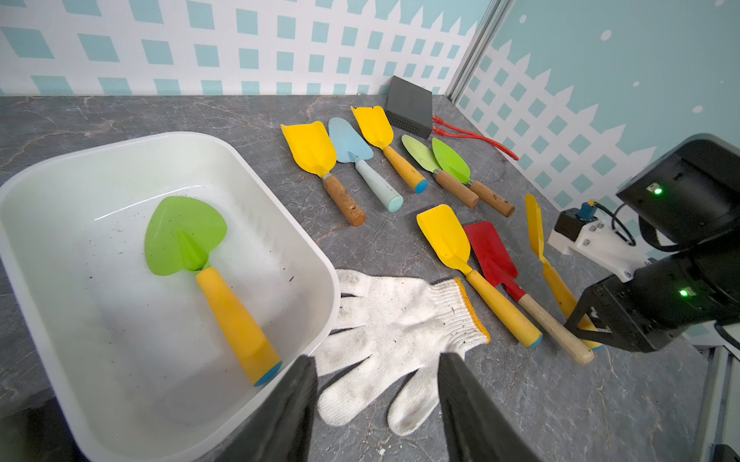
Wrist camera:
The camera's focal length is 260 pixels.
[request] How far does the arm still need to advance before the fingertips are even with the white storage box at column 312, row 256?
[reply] about 13.2 centimeters
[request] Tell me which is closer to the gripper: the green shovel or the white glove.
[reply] the white glove
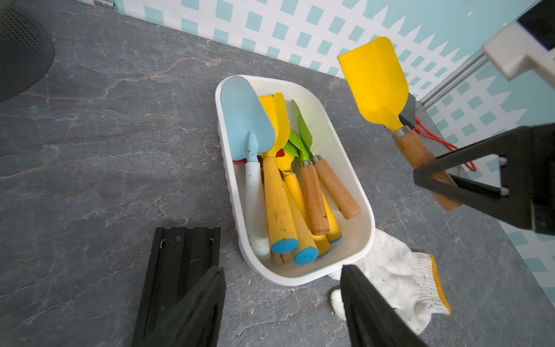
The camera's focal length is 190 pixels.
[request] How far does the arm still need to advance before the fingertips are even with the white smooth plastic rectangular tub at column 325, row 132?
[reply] about 21.8 centimeters
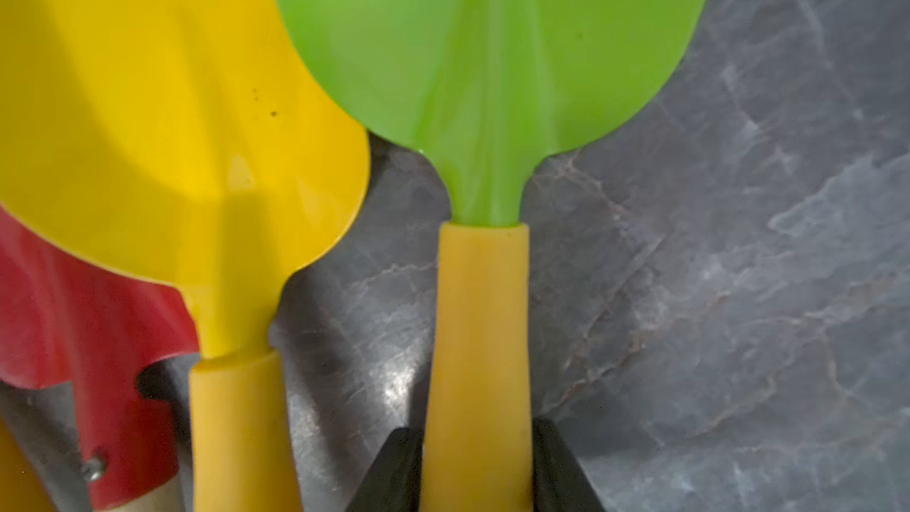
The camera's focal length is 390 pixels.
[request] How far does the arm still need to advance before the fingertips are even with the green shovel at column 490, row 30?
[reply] about 1.4 centimeters
